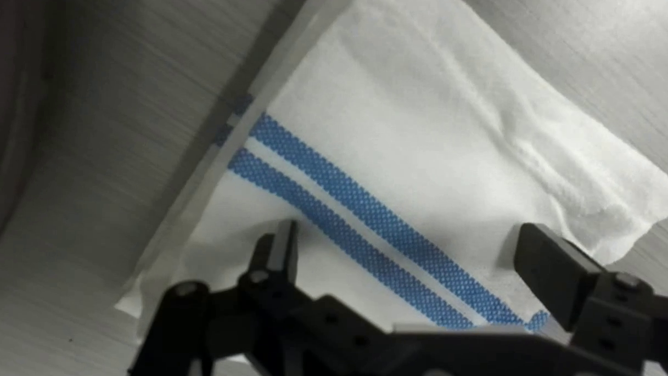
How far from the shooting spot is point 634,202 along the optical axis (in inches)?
6.44

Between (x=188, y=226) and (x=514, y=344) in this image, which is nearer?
(x=514, y=344)

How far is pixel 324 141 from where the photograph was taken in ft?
0.48

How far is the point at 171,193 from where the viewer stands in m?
0.17

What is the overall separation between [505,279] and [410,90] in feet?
0.29

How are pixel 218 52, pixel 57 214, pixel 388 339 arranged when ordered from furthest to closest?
pixel 57 214
pixel 218 52
pixel 388 339

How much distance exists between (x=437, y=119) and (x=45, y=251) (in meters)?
0.17

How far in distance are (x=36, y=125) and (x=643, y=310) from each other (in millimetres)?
208

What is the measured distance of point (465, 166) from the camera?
0.16 m

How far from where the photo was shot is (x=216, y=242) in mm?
157

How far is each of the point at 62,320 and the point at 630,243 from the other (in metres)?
0.26

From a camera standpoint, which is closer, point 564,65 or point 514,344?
point 514,344

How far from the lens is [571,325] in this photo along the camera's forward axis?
0.428 feet

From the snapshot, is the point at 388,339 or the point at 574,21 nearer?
the point at 388,339

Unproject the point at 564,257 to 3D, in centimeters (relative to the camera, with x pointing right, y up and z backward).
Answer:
(7.5, -2.3, -13.2)

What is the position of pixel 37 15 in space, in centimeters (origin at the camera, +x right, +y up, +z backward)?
(-10.0, 5.9, -13.6)

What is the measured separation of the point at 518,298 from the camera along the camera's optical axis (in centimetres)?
17.3

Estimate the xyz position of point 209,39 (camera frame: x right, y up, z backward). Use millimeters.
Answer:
(-44, 53, -144)

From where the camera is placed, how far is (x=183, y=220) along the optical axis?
0.514 feet

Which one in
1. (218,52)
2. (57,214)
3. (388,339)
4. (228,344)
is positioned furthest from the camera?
(57,214)

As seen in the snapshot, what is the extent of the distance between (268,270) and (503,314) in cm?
11.4

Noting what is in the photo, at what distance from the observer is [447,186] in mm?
157
